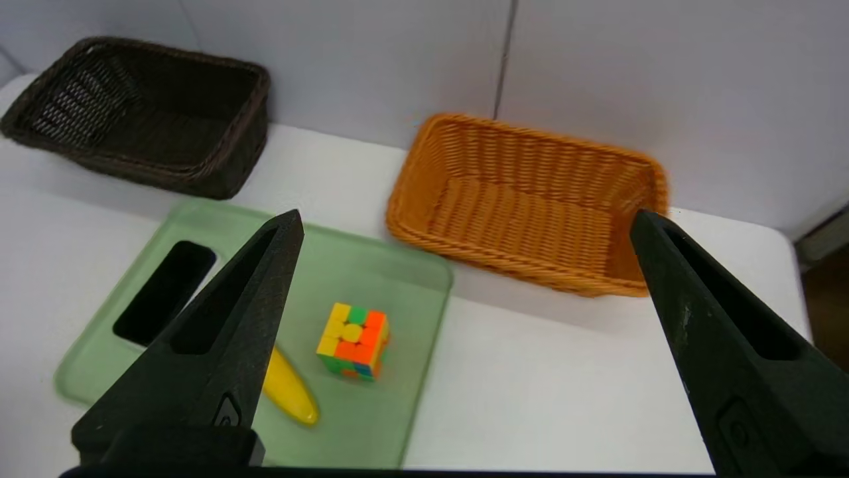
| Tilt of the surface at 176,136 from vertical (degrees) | 88 |
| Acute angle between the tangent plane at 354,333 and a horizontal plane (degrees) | 2 |
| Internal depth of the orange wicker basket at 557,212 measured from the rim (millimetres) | 80 |
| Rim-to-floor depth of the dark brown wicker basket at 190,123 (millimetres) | 104 |
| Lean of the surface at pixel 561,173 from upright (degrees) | 14 |
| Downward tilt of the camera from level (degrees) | 56 |
